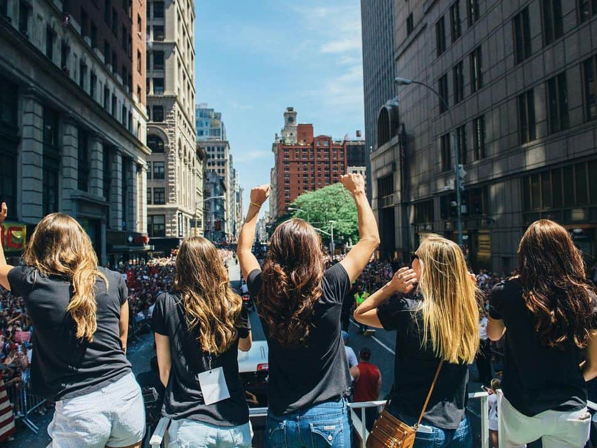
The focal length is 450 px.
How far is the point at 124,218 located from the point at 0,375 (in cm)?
3659

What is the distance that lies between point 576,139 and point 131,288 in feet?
69.8

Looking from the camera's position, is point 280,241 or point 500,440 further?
point 500,440

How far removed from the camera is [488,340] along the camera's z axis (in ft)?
33.8

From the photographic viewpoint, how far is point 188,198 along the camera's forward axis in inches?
3006

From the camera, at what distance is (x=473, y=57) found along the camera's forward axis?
96.8 ft

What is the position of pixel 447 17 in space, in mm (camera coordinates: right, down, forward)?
(10975, -15207, 33262)

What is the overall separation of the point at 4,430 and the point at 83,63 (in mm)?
28978

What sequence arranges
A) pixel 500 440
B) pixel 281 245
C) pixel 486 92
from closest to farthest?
pixel 281 245, pixel 500 440, pixel 486 92

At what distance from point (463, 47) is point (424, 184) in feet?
38.1

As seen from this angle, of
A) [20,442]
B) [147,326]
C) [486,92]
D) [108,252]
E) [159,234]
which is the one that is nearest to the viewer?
[20,442]

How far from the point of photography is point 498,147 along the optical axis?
86.8 ft

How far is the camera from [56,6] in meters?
26.2

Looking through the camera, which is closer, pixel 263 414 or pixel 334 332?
pixel 334 332

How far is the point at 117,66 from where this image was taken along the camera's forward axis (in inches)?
1534

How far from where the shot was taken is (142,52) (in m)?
47.6

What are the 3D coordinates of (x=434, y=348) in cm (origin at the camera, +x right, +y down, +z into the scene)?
(80, 74, 267)

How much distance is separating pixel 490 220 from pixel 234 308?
2708 centimetres

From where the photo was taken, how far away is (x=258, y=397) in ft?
23.7

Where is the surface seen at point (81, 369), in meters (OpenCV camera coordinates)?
(-1.29, 0.87, 2.66)

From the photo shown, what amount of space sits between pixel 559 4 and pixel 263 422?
23937 mm

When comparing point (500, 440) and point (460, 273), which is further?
point (500, 440)

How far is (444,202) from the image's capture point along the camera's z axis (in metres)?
33.3
